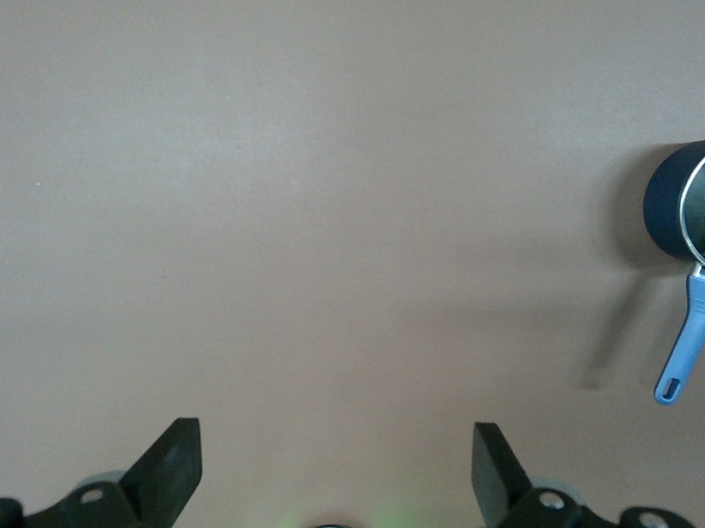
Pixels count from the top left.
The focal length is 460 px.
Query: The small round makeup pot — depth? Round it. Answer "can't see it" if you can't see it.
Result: can't see it
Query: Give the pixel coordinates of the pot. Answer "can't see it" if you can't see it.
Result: column 666, row 211
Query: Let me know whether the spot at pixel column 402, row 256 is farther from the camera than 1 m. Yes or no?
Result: no
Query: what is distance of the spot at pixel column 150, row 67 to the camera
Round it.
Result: The camera is 0.61 m from the spot at pixel column 150, row 67.
